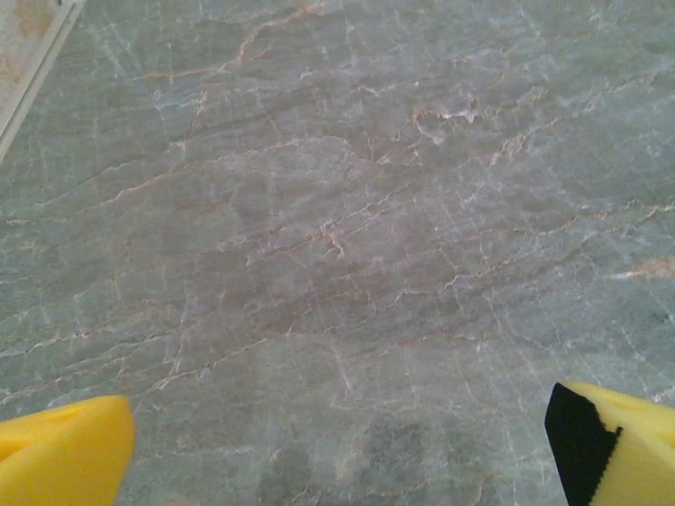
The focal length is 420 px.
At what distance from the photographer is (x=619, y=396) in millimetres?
81

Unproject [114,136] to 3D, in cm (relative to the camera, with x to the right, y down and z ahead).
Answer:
(-14.2, -7.6, 26.8)

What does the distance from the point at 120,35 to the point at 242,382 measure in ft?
0.93

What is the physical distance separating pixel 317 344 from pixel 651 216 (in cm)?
17.4

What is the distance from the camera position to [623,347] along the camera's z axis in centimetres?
17.7

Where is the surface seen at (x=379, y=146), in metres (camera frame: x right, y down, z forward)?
(0.027, -0.062, 0.239)

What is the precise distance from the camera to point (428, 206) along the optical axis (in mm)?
218

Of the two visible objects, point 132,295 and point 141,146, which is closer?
point 132,295

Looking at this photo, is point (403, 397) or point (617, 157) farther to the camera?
point (617, 157)

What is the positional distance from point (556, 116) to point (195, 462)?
0.26 metres

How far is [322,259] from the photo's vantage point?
0.21 m

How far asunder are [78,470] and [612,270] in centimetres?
21.5

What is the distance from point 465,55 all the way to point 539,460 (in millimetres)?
230

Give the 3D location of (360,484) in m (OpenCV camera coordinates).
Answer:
(0.011, 0.094, 0.167)

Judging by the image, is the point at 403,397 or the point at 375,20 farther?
the point at 375,20

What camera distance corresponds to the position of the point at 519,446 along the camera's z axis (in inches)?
6.54

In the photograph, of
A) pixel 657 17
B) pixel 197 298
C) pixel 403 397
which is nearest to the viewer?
pixel 403 397

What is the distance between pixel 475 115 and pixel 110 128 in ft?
0.76

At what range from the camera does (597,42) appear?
0.25m

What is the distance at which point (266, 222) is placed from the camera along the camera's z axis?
0.741 ft

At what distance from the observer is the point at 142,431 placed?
18.6 cm

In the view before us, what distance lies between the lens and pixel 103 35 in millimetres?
316

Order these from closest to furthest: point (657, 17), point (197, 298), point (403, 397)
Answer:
point (403, 397), point (197, 298), point (657, 17)
